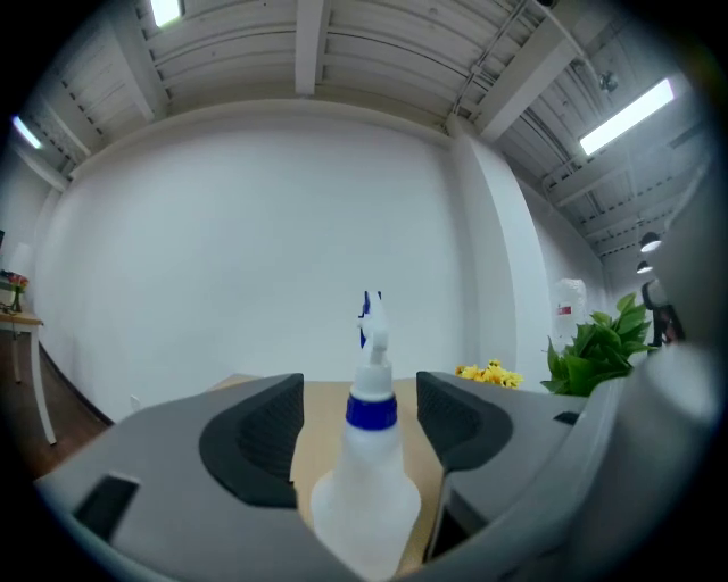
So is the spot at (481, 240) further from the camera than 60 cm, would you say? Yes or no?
yes
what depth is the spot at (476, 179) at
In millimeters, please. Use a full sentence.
In this image, the depth of the spot at (476, 179) is roughly 1041 mm.
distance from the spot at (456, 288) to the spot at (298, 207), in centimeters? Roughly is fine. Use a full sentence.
The Euclidean distance from the spot at (456, 288) to the spot at (298, 207) measures 101 cm.
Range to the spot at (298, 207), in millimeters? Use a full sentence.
Along the camera's viewing axis, the spot at (298, 207) is 830 mm out.
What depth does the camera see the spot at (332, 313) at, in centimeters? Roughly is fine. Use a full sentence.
Measured from the camera, the spot at (332, 313) is 78 cm away.
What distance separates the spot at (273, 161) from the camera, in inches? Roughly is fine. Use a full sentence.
Seen from the camera, the spot at (273, 161) lies at a depth of 33 in.
